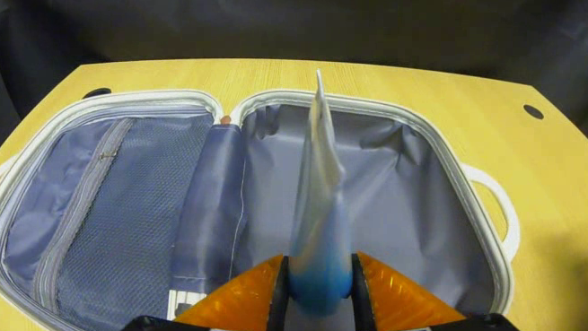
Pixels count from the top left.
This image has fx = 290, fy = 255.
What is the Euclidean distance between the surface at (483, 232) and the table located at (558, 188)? 29.7 centimeters or so.
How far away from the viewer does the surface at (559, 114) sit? 44.9 centimeters, roughly.
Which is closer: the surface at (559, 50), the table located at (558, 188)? The table located at (558, 188), I think.
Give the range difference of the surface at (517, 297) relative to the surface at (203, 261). Just about 3.5 centimeters.
